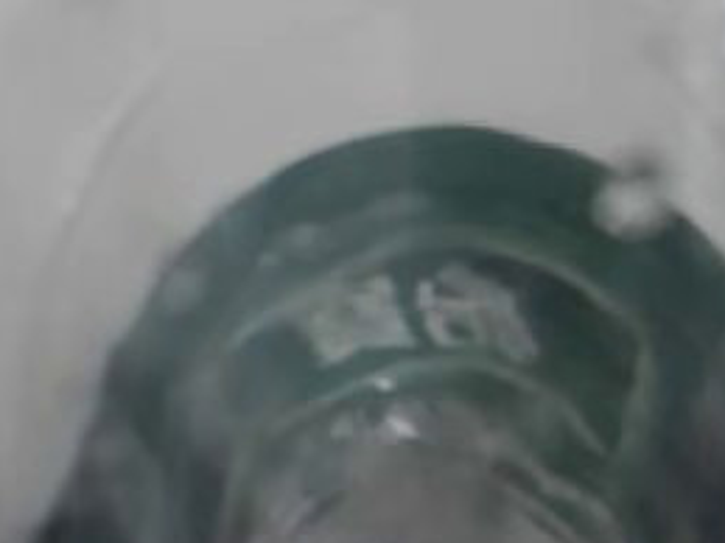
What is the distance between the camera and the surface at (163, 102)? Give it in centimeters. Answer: About 23.8 centimeters.
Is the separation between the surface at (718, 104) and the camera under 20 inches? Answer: Yes.
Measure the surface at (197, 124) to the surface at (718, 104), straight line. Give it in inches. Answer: About 3.7 inches.
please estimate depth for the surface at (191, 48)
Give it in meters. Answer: About 0.248 meters.
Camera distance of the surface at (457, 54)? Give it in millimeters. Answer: About 253 millimeters.
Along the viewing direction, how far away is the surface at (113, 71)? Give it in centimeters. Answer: About 24.3 centimeters.
